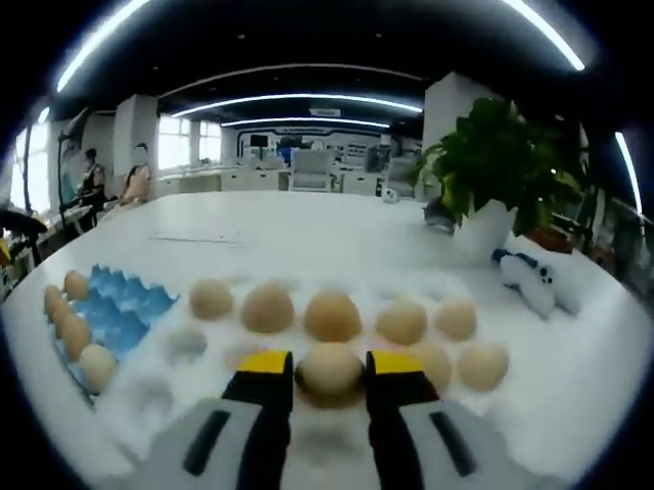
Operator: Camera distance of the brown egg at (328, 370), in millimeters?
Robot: Close to 92 mm.
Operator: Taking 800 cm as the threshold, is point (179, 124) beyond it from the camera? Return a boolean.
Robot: False
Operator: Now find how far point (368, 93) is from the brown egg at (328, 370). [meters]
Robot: Looks like 4.924 m.
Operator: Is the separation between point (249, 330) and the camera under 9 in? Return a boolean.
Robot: True
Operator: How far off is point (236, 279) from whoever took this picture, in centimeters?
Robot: That's 25.0 cm.
